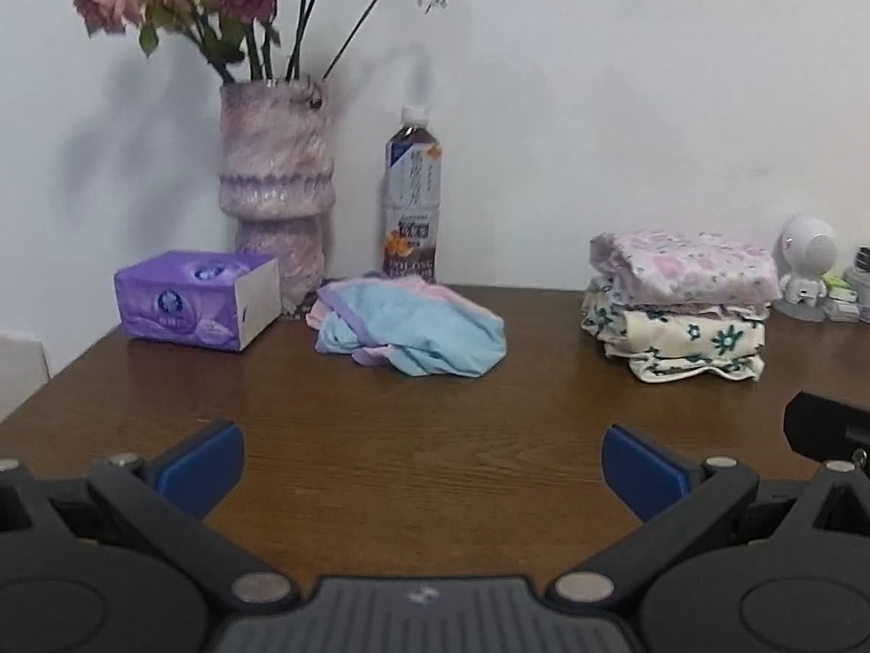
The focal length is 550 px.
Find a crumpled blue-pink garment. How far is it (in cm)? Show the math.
Location: (410, 328)
Opposite edges: (315, 324), (505, 328)
Apparent span = √((505 − 315)² + (328 − 324)²) = 190 px
Actual span ≈ 17.4 cm
Depth = focal length × actual span / apparent span = 550 × 17.4 / 190 = 50.4 cm
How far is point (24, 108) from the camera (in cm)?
65.6
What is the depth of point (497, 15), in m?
0.589
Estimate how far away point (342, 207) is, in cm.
67.9
